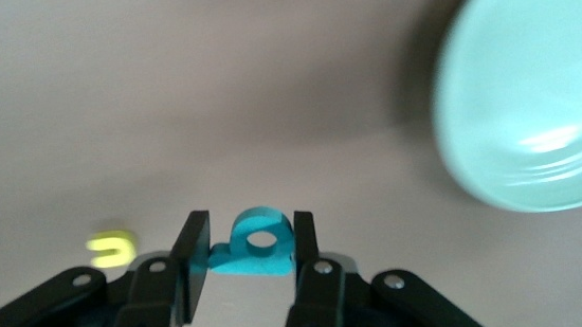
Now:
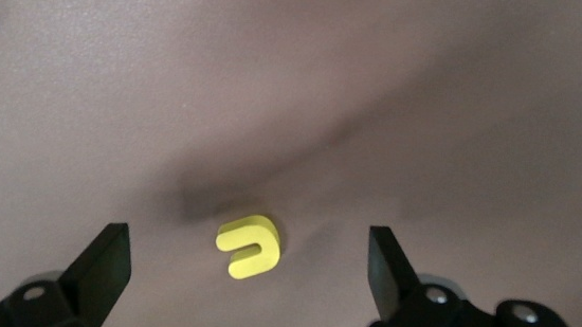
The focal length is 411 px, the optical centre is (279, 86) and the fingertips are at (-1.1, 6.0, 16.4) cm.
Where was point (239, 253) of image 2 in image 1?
[101, 252]
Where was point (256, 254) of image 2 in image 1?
[113, 254]
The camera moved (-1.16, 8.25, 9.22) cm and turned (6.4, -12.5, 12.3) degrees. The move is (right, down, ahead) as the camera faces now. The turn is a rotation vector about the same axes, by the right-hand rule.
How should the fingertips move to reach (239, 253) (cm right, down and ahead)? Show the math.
In image 1: (101, 252)
Lens distortion: small
Corrected for the turn = (101, 252) rotated by (-6.4, 12.5, -12.3) degrees = (235, 321)
Shift in y = 321 - 253 = 68 px
Pixels from centre = 321 - 86 = 235 px
Depth = (focal length * move down - pixels from centre * move ahead) / shift = (411 * 8.25 - 235 * 9.22) / 68 = (3390.75 - 2166.7) / 68 = 1224.05 / 68 = 18.0 cm
Right of the camera = (x - centre x) * depth / focal length = (239 - 279) * 18.0 / 411 = -1.8 cm
Down from the camera = (y - centre y) * depth / focal length = (253 - 86) * 18.0 / 411 = 7.3 cm
Offset = (right, down, depth) - fingertips = (-1.8, 7.3, 18.0) - (-1.1, 6.0, 16.4) = (-0.7, 1.3, 1.6) cm
Between the fingers? maybe
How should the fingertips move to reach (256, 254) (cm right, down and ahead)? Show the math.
In image 1: (113, 254)
Lens distortion: small
Corrected for the turn = (113, 254) rotated by (-6.4, 12.5, -12.3) degrees = (247, 322)
Shift in y = 322 - 254 = 68 px
Pixels from centre = 322 - 86 = 236 px
Depth = (focal length * move down - pixels from centre * move ahead) / shift = (411 * 8.25 - 236 * 9.22) / 68 = (3390.75 - 2175.92) / 68 = 1214.83 / 68 = 17.9 cm
Right of the camera = (x - centre x) * depth / focal length = (256 - 279) * 17.9 / 411 = -1.0 cm
Down from the camera = (y - centre y) * depth / focal length = (254 - 86) * 17.9 / 411 = 7.3 cm
Offset = (right, down, depth) - fingertips = (-1.0, 7.3, 17.9) - (-1.1, 6.0, 16.4) = (0.1, 1.3, 1.5) cm
Between the fingers? maybe
